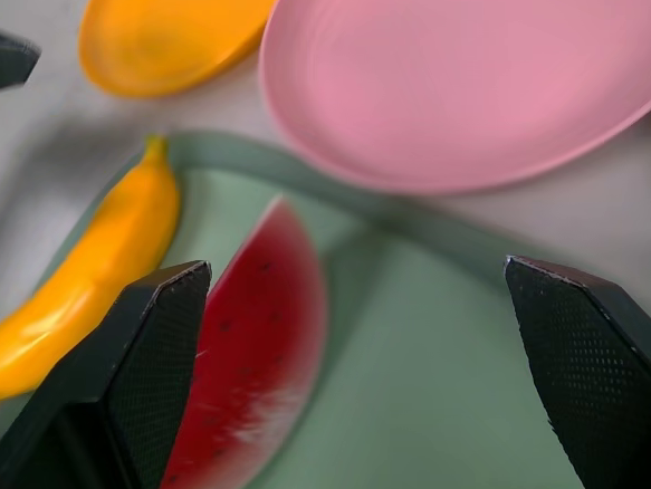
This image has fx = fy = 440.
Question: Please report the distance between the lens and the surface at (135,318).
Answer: About 6.7 centimetres

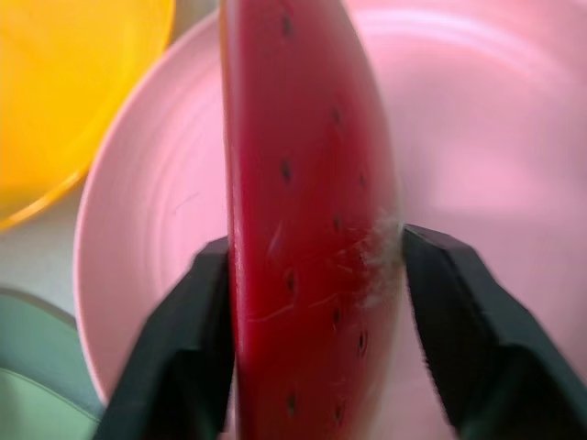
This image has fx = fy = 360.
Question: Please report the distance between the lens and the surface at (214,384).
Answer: About 6.4 centimetres

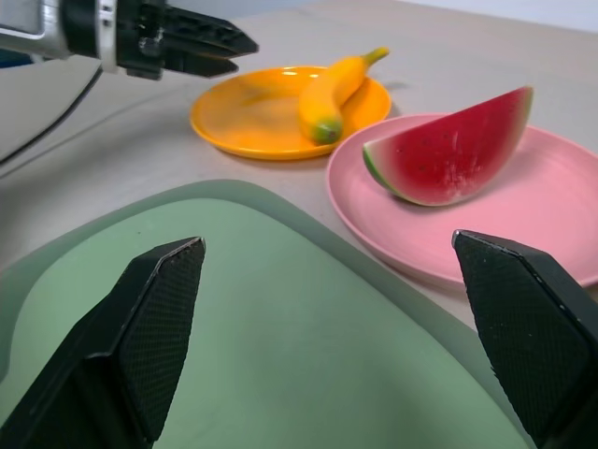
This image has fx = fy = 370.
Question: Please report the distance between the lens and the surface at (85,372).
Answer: About 5.6 centimetres

